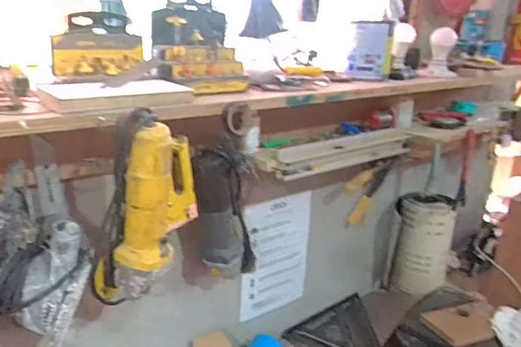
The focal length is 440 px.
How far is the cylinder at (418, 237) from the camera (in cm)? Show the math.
Edge pixels: (428, 192), (417, 294)
True span ≈ 29.6 cm
Span in the image = √((428 - 417)² + (294 - 192)²) = 103 px
Depth = focal length · true span / span in the image = 440 · 29.6 / 103 = 126.4 cm
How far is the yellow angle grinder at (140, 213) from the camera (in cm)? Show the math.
Edge pixels: (164, 123), (111, 303)
True span ≈ 29.3 cm
Span in the image = √((164 - 111)² + (303 - 123)²) = 188 px
Depth = focal length · true span / span in the image = 440 · 29.3 / 188 = 68.6 cm
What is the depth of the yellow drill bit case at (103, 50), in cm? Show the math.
Edge pixels: (51, 47), (143, 47)
True span ≈ 14.7 cm
Span in the image = 143 - 51 = 92 px
Depth = focal length · true span / span in the image = 440 · 14.7 / 92 = 70.3 cm
